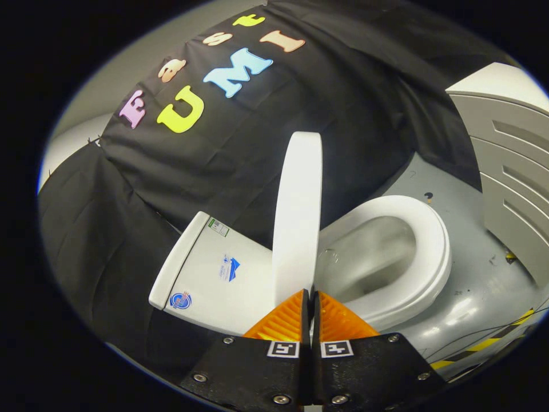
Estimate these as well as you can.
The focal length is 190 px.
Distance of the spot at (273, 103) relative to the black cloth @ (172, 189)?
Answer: About 33.1 inches
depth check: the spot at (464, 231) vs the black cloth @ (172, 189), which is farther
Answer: The black cloth @ (172, 189)
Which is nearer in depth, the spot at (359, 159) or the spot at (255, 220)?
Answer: The spot at (359, 159)
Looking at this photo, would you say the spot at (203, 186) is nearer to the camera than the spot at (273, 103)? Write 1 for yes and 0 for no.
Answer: 0
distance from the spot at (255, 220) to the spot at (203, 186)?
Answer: About 15.9 inches
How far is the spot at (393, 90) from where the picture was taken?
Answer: About 27.9 inches
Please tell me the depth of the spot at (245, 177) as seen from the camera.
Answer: About 42.2 inches
